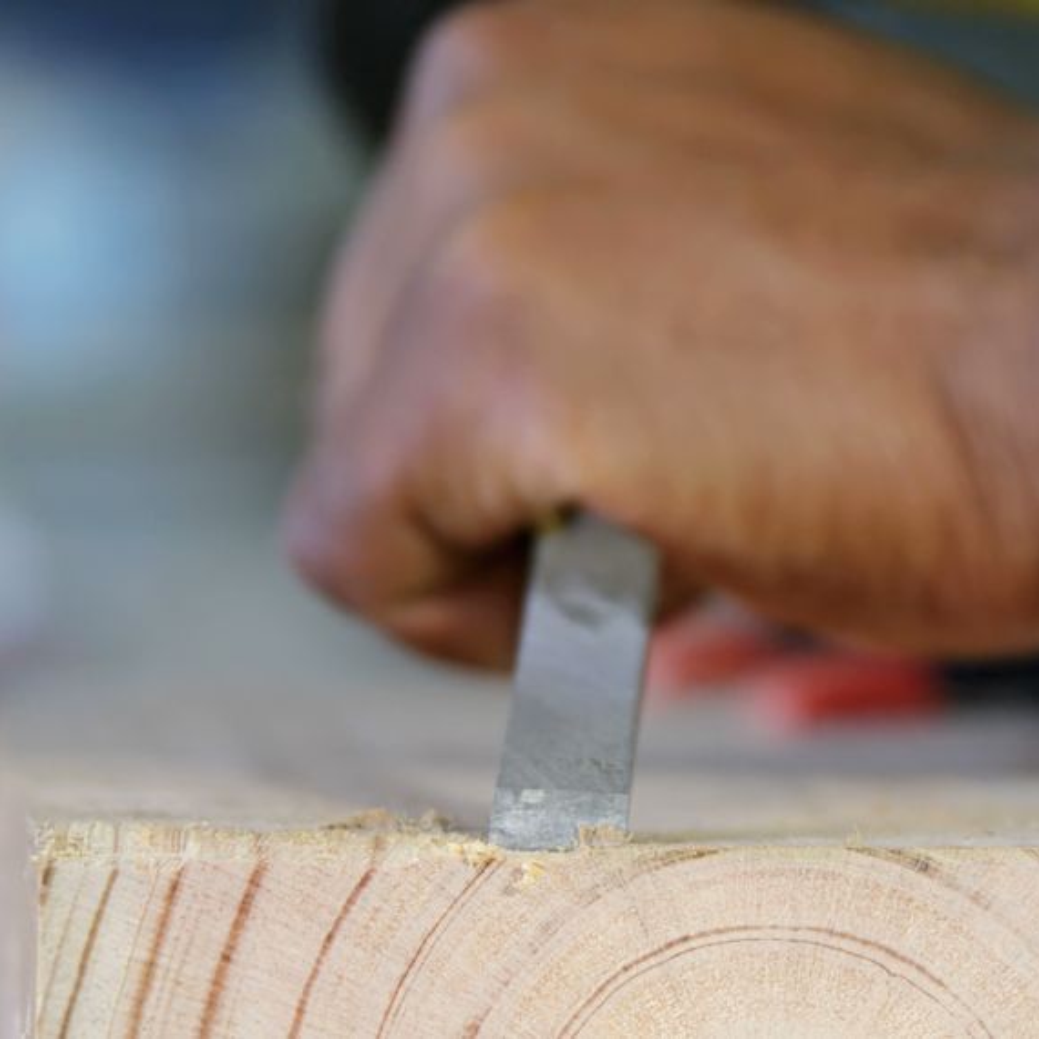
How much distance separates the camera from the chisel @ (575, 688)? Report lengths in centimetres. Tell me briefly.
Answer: In camera coordinates, the chisel @ (575, 688) has a depth of 46.1 cm.
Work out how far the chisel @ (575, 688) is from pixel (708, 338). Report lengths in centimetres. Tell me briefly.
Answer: The straight-line distance between the chisel @ (575, 688) and pixel (708, 338) is 9.7 cm.
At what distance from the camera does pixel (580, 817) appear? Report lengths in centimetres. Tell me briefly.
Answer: In camera coordinates, pixel (580, 817) has a depth of 42.0 cm.
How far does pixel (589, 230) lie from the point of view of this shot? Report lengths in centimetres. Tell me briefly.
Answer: Pixel (589, 230) is at a depth of 55.2 cm.
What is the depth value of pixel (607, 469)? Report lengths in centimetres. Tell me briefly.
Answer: The camera sees pixel (607, 469) at a depth of 52.1 cm.
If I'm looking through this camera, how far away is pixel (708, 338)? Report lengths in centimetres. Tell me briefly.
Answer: Pixel (708, 338) sits 53.7 cm from the camera.
